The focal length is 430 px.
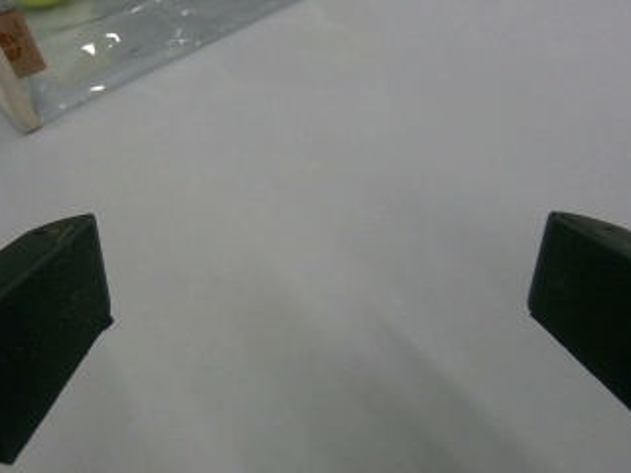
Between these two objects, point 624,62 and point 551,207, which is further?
point 624,62

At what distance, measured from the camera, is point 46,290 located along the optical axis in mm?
66

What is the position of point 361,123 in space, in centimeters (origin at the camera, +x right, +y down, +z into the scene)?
(2.3, -5.6, 21.4)

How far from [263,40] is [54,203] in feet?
0.539

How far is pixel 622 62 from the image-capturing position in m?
0.227

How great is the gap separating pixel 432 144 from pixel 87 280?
0.163m

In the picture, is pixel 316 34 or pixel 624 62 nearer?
pixel 624 62

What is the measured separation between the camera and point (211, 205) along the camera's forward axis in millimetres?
186

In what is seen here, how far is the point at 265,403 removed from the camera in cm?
13.1

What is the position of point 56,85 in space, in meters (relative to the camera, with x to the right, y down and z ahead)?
(-0.164, -0.096, 0.260)

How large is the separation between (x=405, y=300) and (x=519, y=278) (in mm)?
40

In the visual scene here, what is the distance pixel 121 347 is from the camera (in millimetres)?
146

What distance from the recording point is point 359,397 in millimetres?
131

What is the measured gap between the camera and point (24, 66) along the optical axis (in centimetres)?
21.8

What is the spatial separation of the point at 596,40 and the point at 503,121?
8.9 centimetres

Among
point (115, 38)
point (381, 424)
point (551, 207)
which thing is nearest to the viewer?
point (381, 424)

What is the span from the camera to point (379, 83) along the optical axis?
0.234 meters

